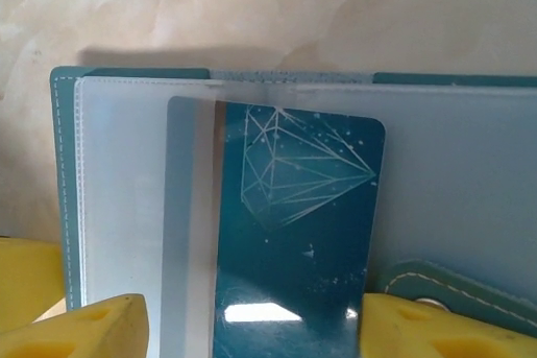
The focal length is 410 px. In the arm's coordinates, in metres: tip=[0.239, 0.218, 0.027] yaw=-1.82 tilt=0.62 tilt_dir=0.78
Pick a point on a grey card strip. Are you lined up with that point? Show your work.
Grey card strip: pixel (189, 248)
Going straight down, the gripper lands at: (264, 305)
Gap right in the image ≈ -0.025 m
Gap up in the image ≈ 0.008 m
Image right, in the arm's axes = (cos(yaw), sin(yaw)) = (cos(-1.82), sin(-1.82)) = (-0.247, -0.969)
Image up, in the arm's axes = (-sin(yaw), cos(yaw)) = (0.969, -0.247)
Move = gap right × image right + gap up × image up = -0.025 × (-0.247, -0.969) + 0.008 × (0.969, -0.247) = (0.014, 0.022) m
Goal = tip + move = (0.239, 0.218) + (0.014, 0.022) = (0.253, 0.240) m
Length of the move = √(0.014² + 0.022²) = 0.026 m
Lined up (within 0.02 m)? 0.026 ≥ 0.02, so no
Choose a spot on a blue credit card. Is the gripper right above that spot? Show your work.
Blue credit card: pixel (298, 217)
Going straight down, the gripper lands at: (264, 305)
Gap right in the image ≈ 0.009 m
Gap up in the image ≈ 0.023 m
Image right, in the arm's axes = (cos(yaw), sin(yaw)) = (cos(-1.82), sin(-1.82)) = (-0.247, -0.969)
Image up, in the arm's axes = (-sin(yaw), cos(yaw)) = (0.969, -0.247)
Move = gap right × image right + gap up × image up = 0.009 × (-0.247, -0.969) + 0.023 × (0.969, -0.247) = (0.020, -0.014) m
Goal = tip + move = (0.239, 0.218) + (0.020, -0.014) = (0.259, 0.204) m
Length of the move = √(0.020² + (-0.014)²) = 0.024 m
Lined up (within 0.02 m)? 0.024 ≥ 0.02, so no
